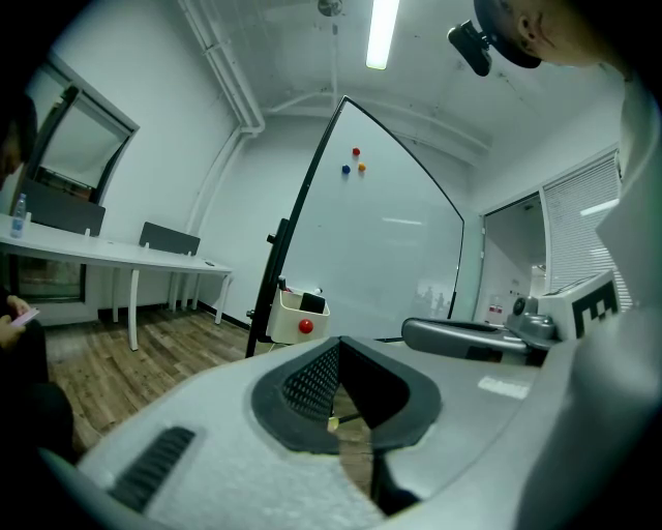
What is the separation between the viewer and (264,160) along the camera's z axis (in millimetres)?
1897

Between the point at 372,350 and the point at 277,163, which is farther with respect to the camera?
the point at 277,163

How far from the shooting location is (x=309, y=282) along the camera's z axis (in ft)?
1.403

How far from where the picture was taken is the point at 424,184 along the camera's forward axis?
694 millimetres

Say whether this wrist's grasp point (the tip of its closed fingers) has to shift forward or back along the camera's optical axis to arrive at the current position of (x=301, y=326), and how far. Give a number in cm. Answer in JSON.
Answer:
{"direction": "forward", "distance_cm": 19.5}

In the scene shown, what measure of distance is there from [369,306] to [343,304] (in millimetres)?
116

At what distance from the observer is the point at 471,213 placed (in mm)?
1737

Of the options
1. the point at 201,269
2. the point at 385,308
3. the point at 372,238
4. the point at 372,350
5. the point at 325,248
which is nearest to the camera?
the point at 372,350

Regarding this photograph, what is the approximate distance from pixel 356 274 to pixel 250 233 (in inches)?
72.00

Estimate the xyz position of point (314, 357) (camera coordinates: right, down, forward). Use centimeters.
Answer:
(-1.1, 5.5, 8.0)

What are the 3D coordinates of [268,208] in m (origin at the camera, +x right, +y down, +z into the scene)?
(-0.858, -0.684, 1.880)

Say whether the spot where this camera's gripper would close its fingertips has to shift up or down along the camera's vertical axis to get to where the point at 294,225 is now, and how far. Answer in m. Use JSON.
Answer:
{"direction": "up", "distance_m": 0.148}

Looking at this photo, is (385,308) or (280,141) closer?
(385,308)

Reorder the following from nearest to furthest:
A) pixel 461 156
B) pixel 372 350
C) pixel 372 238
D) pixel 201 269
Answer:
pixel 372 350, pixel 372 238, pixel 201 269, pixel 461 156

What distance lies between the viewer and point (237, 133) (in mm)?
1652

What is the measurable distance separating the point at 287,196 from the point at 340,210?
171.3cm

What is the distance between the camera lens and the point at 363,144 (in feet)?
1.613

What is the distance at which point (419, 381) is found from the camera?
49 millimetres

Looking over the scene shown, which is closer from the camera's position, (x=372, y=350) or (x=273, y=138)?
(x=372, y=350)

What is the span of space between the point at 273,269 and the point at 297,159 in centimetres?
213.1

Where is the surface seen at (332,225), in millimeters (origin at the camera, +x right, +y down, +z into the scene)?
(-6, -106, 451)

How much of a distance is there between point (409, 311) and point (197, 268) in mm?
1794

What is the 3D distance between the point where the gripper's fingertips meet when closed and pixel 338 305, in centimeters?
37.7

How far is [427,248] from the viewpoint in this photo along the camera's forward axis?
72.0 centimetres

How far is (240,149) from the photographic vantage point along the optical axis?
73.68 inches

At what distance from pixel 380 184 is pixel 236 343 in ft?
6.682

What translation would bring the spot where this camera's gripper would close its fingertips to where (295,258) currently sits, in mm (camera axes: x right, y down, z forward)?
(-112, -61, 296)
